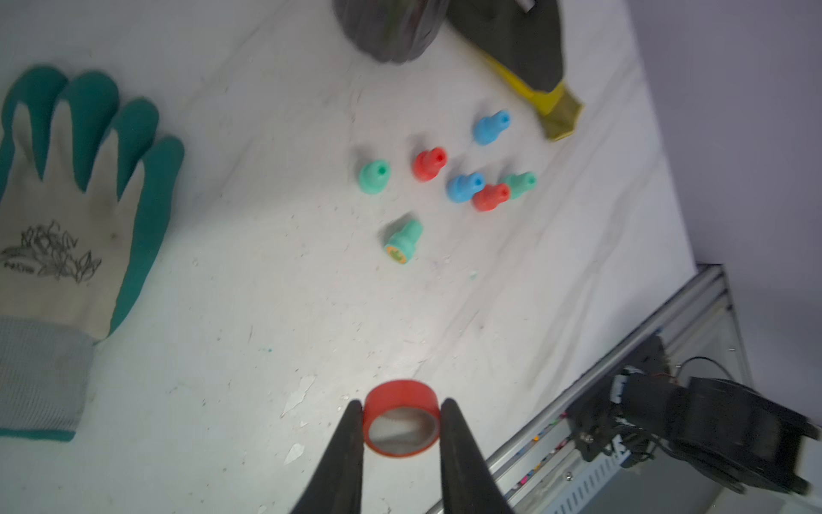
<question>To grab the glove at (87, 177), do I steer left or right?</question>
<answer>left</answer>
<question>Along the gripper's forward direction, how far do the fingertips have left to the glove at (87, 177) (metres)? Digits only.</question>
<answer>0.129</answer>
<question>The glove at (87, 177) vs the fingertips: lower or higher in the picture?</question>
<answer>higher</answer>
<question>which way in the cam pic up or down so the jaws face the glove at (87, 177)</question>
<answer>up</answer>
